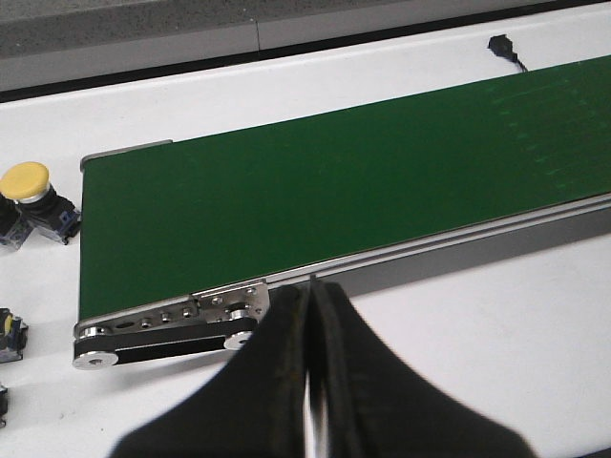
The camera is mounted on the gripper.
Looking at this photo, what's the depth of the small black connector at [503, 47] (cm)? Close to 56.5 cm.
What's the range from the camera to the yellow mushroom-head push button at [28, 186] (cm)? It's roughly 37.7 cm from the lens.
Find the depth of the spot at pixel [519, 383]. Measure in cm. Looks like 34.8 cm.
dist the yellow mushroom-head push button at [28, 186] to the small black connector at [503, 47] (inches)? I'd say 20.7 in.
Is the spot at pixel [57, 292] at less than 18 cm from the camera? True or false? False.
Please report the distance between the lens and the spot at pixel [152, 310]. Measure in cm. Roughly 31.9 cm.
